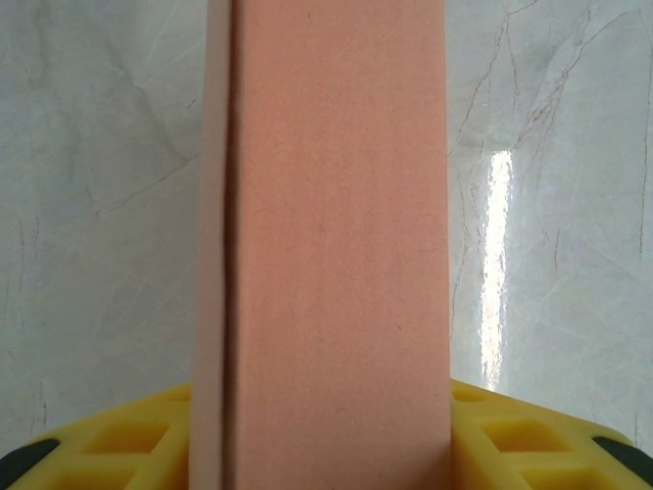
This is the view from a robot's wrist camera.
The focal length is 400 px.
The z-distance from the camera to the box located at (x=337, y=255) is 6.0 centimeters.
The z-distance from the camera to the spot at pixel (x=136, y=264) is 16.2 centimeters.
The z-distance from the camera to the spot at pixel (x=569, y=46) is 18.3 centimeters.
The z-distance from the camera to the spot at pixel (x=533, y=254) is 17.1 centimeters.
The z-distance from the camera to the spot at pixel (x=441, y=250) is 6.4 centimeters.
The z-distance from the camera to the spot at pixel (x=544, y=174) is 17.5 centimeters.
